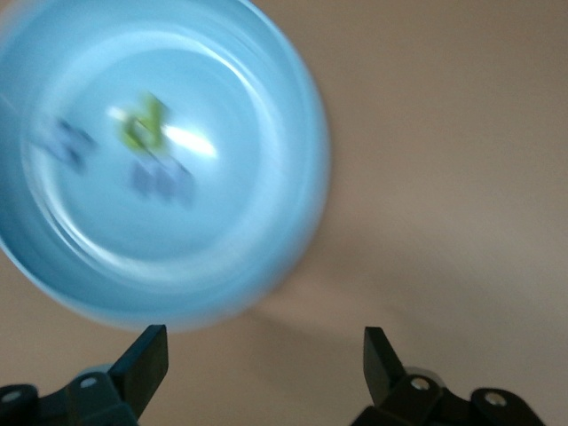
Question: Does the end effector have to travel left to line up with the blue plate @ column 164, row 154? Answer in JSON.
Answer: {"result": true}

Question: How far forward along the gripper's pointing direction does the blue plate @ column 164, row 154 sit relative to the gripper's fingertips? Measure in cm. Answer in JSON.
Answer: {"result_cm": 5.0}

